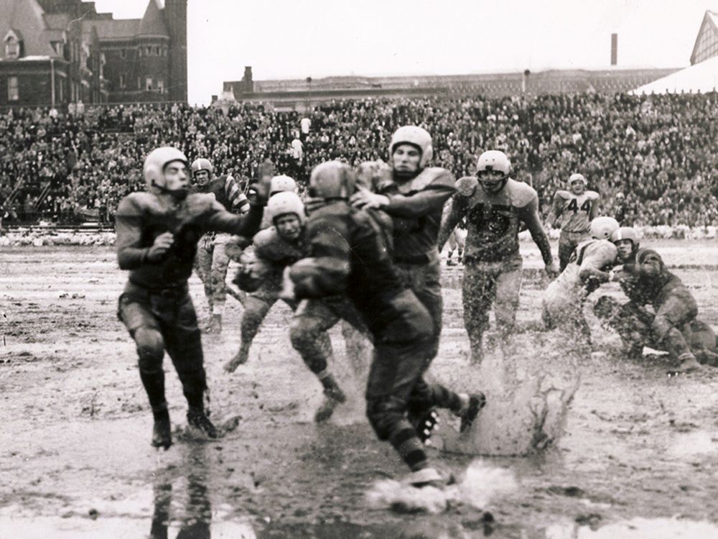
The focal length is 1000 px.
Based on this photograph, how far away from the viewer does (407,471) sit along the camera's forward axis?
18.7 ft

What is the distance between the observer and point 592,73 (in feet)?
236

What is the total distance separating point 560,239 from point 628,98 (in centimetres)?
2450

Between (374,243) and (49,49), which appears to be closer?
(374,243)

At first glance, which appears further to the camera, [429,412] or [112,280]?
[112,280]

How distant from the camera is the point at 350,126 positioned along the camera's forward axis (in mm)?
35969

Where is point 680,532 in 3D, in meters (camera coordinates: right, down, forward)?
(1.47, 1.20, 4.58)

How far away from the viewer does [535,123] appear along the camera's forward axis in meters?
35.2

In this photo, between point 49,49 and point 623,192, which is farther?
point 49,49

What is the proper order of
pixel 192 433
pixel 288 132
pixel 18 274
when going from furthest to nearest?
pixel 288 132 > pixel 18 274 > pixel 192 433

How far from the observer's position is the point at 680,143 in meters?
32.8

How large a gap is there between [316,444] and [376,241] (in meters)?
1.92

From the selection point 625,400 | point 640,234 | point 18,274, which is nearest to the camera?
point 625,400

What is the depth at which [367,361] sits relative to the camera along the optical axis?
834cm

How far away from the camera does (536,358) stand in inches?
377

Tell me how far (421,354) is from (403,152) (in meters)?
1.50

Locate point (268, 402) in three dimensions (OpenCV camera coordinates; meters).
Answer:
(-0.71, 1.05, 7.87)

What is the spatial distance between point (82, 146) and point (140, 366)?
33834mm

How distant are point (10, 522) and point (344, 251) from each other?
2.11 metres

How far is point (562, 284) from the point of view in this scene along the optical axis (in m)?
9.63

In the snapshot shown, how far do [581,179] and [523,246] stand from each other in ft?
43.6

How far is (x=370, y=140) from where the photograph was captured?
34.8 meters

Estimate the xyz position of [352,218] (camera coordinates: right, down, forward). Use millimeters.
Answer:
(-31, -254, 5012)
